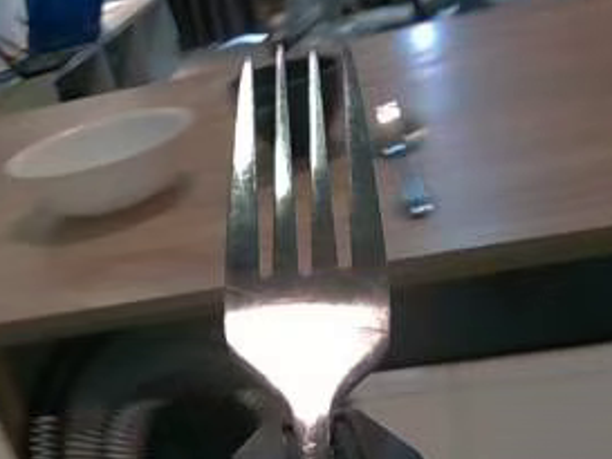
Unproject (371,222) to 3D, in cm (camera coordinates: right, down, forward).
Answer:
(0.9, -0.1, 12.7)

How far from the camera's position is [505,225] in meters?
0.51

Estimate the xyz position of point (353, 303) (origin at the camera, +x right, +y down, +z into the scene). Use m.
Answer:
(0.006, 0.010, 0.117)

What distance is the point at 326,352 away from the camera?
111mm

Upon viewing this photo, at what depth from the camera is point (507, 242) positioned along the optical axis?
0.49 metres

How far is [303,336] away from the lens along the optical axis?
0.11m

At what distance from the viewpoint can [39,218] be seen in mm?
718

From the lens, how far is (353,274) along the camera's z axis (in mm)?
121

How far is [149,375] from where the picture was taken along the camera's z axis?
0.79m

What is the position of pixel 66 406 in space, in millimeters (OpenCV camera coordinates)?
(-217, 159, 789)

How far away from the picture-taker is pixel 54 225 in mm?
691

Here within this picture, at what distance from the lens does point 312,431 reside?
100mm
